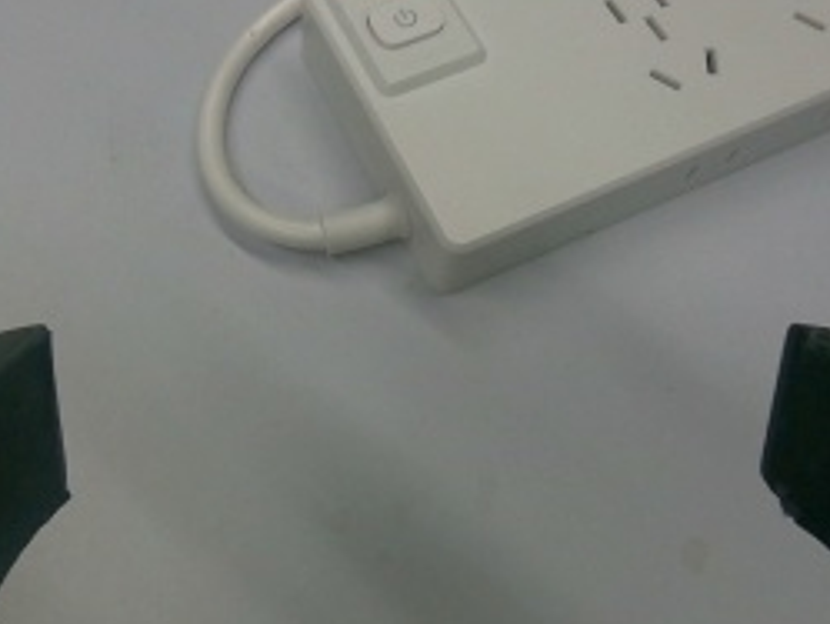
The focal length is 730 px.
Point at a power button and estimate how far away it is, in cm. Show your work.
Pixel: (408, 18)
Edges: (374, 32), (439, 6)
Span in the image = √((439 - 374)² + (32 - 6)²) = 70 px
Actual span ≈ 1.8 cm
Depth = focal length × actual span / span in the image = 730 × 1.8 / 70 = 18.8 cm
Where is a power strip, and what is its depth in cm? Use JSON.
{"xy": [571, 58], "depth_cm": 17.8}
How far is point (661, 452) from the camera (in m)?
0.17
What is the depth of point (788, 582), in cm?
15.8
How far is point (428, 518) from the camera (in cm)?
16.2
